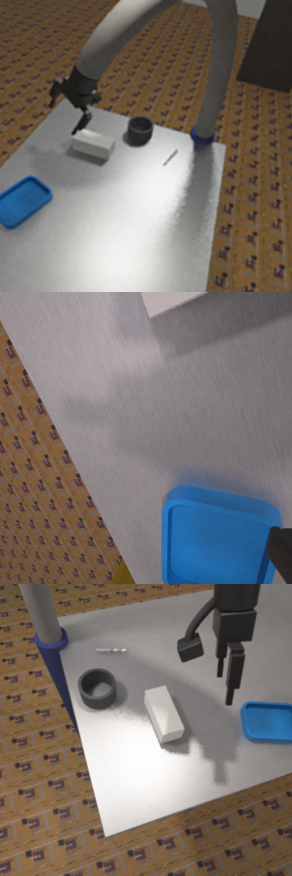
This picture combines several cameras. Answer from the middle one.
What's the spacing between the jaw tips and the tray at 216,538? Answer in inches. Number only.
9.2
